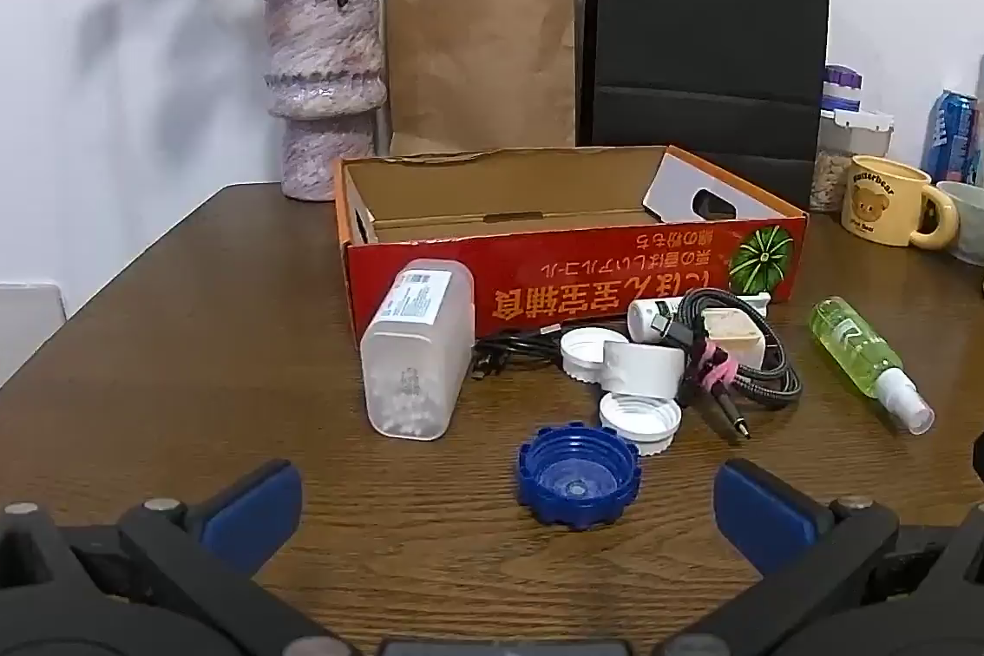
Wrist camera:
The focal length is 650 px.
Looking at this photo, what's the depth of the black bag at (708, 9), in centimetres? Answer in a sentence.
In camera coordinates, the black bag at (708, 9) has a depth of 59.2 cm.
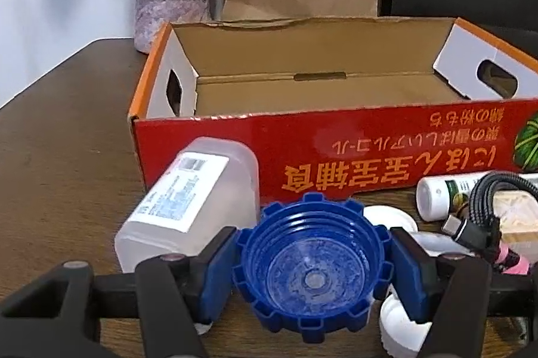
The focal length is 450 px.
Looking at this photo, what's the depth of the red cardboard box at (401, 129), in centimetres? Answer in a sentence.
In camera coordinates, the red cardboard box at (401, 129) has a depth of 27.7 cm.
